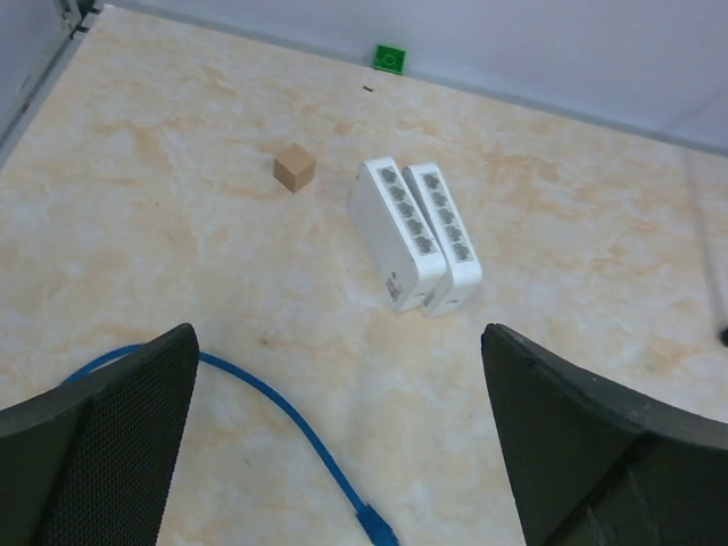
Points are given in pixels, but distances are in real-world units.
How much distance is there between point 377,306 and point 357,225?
7.2 cm

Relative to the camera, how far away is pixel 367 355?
36.8cm

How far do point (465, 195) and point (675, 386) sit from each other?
0.761 feet

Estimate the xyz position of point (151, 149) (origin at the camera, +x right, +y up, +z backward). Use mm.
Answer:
(-183, 106, -413)

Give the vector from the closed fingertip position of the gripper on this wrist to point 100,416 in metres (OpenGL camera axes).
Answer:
(-0.040, -0.007, 0.063)

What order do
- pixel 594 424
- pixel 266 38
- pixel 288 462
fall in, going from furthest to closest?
pixel 266 38, pixel 288 462, pixel 594 424

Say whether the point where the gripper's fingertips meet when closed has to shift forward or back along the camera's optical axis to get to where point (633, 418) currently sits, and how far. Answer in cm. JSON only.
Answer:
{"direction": "back", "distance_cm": 6.9}

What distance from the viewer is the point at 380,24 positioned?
50.1 cm

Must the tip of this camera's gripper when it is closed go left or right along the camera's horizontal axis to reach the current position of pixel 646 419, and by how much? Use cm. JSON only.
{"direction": "right", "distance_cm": 5.2}

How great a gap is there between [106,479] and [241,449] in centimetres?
24.9

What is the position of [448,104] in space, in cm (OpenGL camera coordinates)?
(8.5, 17.2, -50.3)

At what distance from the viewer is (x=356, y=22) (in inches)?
19.78

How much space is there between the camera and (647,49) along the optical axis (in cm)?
49.3

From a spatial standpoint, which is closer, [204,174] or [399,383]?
[399,383]

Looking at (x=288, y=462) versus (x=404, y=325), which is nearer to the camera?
(x=288, y=462)

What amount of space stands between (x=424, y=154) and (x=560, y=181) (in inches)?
5.34

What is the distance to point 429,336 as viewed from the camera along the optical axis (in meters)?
0.384

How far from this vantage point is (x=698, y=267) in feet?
1.535

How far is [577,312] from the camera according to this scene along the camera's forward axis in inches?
16.52

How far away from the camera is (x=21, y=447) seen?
64 millimetres

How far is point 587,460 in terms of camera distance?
3.44 inches

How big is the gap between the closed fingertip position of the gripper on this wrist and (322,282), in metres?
0.240

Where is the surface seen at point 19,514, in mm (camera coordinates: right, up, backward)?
(-47, -33, -64)

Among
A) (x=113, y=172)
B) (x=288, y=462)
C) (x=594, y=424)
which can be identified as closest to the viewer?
(x=594, y=424)

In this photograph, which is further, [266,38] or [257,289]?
[266,38]

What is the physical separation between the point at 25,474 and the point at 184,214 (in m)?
0.349

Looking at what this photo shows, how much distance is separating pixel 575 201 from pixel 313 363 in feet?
0.973
